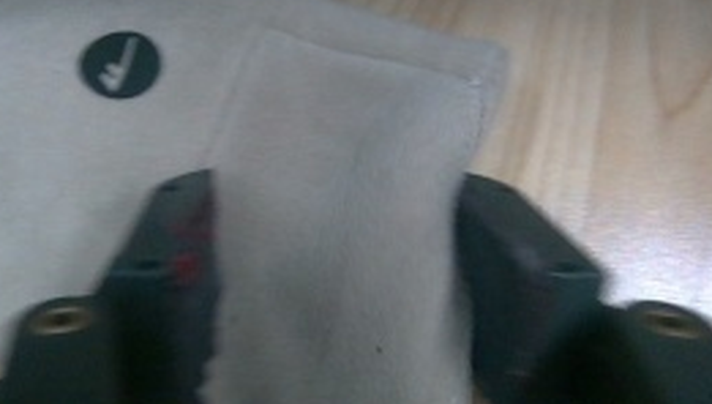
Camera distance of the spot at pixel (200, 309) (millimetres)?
81 millimetres
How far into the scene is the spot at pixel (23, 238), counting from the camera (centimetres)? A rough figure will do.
10 centimetres
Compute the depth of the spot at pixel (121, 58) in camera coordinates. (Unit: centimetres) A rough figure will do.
12 centimetres
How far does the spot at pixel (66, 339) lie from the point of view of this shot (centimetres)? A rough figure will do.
6 centimetres
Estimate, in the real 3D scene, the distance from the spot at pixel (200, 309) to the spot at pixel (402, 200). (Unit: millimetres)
36 millimetres
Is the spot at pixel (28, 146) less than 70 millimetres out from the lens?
no
